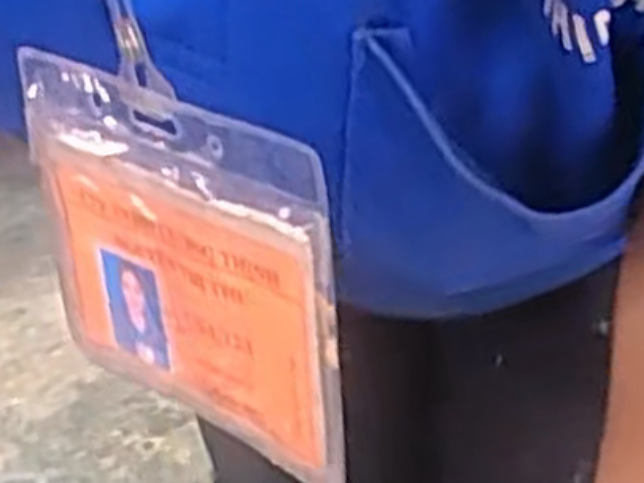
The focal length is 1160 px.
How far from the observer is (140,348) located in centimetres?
29.1

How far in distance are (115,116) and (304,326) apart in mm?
64

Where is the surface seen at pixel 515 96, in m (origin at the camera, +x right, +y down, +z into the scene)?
(0.043, -0.032, 0.256)

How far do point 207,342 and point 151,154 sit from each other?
0.045 meters

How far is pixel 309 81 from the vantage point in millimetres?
262

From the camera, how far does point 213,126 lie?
233 millimetres

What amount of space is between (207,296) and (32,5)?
0.277 ft

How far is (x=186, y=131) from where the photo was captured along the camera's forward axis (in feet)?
0.786

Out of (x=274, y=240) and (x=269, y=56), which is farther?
(x=269, y=56)

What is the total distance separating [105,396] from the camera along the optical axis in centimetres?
174.3

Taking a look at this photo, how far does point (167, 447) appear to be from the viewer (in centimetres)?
157.2

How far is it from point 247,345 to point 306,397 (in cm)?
2.1

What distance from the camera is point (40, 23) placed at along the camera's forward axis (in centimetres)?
28.6

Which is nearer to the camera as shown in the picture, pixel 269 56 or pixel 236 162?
pixel 236 162

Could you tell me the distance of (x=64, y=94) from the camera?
0.269 meters

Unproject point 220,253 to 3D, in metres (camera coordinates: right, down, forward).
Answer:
(-0.021, 0.003, 0.247)

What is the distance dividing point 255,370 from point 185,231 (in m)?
0.035

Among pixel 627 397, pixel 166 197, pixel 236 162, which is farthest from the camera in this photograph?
pixel 627 397

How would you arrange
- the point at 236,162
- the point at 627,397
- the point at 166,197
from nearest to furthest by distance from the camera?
the point at 236,162
the point at 166,197
the point at 627,397

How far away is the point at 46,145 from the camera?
0.283 m

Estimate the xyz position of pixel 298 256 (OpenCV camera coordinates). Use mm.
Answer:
(-5, 3, 229)

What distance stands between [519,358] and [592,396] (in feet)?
0.136
